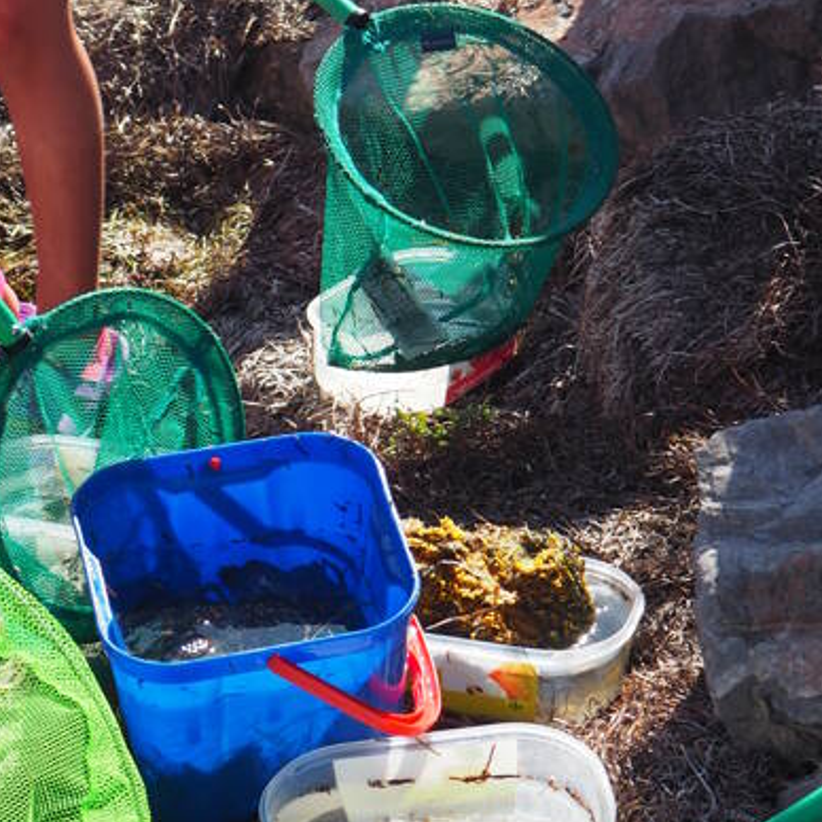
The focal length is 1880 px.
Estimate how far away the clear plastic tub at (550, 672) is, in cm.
280.3
